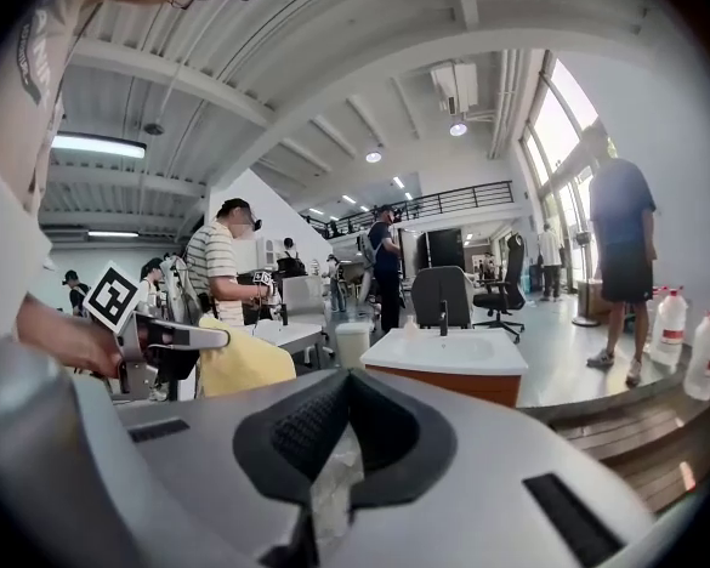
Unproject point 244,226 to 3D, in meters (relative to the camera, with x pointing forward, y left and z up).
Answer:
(1.015, 0.695, 0.362)

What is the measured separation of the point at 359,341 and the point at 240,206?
4.206 ft

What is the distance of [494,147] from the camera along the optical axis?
3843mm

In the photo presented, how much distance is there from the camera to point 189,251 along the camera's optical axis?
0.717 meters

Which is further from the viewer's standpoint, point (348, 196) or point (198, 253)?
point (348, 196)

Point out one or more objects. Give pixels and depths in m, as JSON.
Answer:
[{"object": "cabinet", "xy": [480, 386], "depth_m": 0.509}, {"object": "yellow cloth", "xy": [244, 363], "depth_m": 0.235}]

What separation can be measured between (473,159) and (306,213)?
6.253m

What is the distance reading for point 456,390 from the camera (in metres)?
0.548

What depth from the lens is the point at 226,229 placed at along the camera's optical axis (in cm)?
79.5

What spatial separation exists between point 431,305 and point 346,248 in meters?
5.682

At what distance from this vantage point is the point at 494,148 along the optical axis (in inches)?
153.27

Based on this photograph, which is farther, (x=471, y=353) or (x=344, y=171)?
(x=344, y=171)

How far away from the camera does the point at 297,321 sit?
1.817 metres

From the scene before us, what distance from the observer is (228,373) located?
0.728 ft

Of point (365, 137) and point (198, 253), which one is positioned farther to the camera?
point (365, 137)

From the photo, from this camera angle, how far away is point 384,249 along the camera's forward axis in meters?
1.908

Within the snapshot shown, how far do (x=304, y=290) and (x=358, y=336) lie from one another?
35.60 inches

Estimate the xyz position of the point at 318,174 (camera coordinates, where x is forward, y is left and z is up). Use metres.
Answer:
(6.227, 1.373, 4.175)
